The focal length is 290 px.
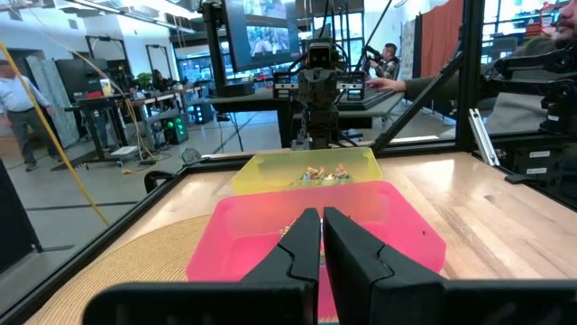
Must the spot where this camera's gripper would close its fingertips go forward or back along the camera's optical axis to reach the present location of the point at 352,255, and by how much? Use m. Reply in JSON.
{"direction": "back", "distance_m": 0.041}

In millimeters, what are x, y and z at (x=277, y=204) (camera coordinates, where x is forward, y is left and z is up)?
(439, 20, -58)

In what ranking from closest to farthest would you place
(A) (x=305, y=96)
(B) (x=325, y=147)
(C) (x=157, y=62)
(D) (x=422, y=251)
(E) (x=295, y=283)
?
(E) (x=295, y=283) < (D) (x=422, y=251) < (A) (x=305, y=96) < (B) (x=325, y=147) < (C) (x=157, y=62)

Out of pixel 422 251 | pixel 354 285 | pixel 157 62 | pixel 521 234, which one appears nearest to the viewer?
pixel 354 285

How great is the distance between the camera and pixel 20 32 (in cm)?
409.2

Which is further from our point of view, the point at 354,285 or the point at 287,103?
the point at 287,103

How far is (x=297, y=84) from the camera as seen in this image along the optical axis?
23.22 inches

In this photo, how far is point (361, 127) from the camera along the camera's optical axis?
1.05 m

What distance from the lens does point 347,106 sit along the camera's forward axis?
3.497 feet

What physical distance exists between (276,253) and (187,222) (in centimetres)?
49.5

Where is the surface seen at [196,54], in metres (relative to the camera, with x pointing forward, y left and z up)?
(4.950, 1.614, 1.887)

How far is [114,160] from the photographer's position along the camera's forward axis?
4.04 m

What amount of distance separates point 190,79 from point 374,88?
14.473ft

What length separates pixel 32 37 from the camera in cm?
417.0

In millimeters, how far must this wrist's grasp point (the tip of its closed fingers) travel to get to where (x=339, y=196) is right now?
336

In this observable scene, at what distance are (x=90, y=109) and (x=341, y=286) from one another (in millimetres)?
4566

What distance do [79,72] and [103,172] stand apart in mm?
1409

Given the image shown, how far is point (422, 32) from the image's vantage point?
4.39 meters

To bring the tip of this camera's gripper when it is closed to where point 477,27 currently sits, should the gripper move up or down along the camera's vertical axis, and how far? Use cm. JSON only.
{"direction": "up", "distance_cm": 32.3}

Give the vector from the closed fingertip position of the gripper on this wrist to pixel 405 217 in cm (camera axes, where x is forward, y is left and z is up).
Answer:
(26.3, -13.6, -4.7)

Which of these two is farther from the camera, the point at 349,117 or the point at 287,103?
the point at 287,103

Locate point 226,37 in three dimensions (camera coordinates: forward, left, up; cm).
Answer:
(112.8, 24.9, 49.6)

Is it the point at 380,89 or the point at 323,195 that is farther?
the point at 380,89

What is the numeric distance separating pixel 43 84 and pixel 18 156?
1.11 m

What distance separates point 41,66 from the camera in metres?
4.14

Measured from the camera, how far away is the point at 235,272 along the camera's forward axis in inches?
15.06

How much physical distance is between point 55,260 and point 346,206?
7.661 feet
